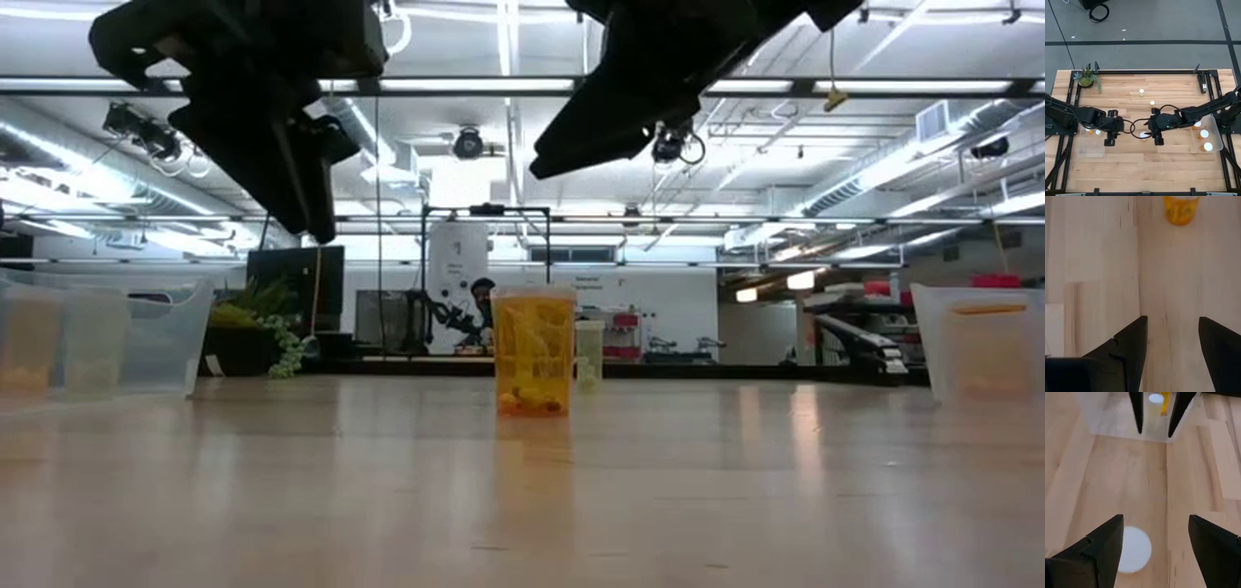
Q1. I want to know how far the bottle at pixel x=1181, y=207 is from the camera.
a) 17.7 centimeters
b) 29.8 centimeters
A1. a

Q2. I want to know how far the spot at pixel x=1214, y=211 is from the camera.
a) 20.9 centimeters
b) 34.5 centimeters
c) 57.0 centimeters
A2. a

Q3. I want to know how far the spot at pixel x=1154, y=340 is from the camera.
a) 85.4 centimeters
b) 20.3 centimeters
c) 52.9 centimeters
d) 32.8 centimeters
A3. b

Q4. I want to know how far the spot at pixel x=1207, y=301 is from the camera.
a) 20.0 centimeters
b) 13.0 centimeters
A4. a

